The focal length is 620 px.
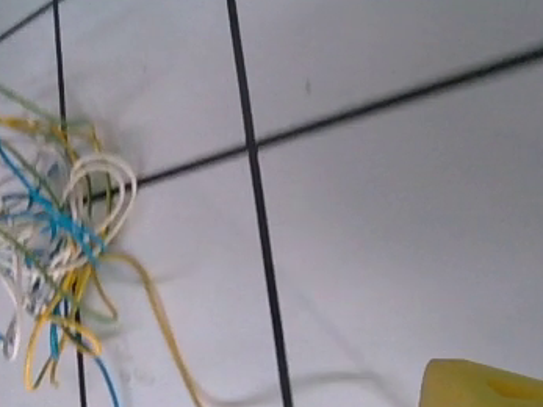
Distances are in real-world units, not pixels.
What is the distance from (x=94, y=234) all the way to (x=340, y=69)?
11.8 cm

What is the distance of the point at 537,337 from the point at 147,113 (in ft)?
0.503

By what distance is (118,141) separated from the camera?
0.248 m

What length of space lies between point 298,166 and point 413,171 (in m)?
0.038

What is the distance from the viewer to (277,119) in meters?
0.205

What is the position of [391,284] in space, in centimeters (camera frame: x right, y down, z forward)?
(3.3, 2.2, 18.1)

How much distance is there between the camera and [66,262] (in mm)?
242

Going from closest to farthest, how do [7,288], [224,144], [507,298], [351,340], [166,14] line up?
1. [507,298]
2. [351,340]
3. [224,144]
4. [166,14]
5. [7,288]

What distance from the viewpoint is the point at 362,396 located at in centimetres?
18.3

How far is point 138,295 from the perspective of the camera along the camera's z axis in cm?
23.6

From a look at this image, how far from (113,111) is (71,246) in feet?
0.191

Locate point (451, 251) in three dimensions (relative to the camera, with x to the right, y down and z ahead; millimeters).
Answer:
(47, 12, 172)

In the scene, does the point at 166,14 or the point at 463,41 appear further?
the point at 166,14

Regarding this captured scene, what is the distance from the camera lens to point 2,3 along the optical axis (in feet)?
1.004

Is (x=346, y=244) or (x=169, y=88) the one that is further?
(x=169, y=88)

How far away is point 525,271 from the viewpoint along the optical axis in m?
0.162

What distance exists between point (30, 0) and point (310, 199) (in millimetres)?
190

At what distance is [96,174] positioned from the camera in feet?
0.838

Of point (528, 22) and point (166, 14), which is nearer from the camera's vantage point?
point (528, 22)

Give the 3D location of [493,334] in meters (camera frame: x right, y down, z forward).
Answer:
(0.055, 0.033, 0.166)

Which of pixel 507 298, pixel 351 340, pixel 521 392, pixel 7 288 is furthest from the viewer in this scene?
pixel 7 288

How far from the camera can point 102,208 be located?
25.1 cm

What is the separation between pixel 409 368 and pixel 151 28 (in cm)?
15.7
